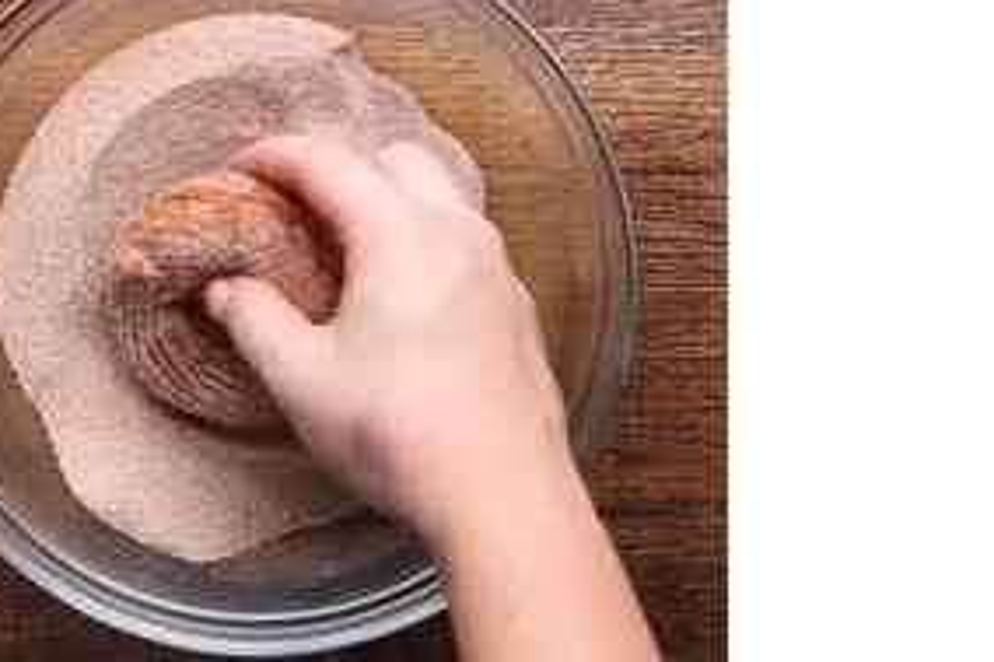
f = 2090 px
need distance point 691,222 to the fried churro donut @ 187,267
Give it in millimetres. 210 millimetres
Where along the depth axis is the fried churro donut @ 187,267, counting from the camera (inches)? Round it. 28 inches
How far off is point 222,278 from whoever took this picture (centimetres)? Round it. 73 centimetres
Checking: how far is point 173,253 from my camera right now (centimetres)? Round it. 72 centimetres
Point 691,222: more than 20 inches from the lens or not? yes
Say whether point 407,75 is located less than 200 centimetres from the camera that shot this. yes
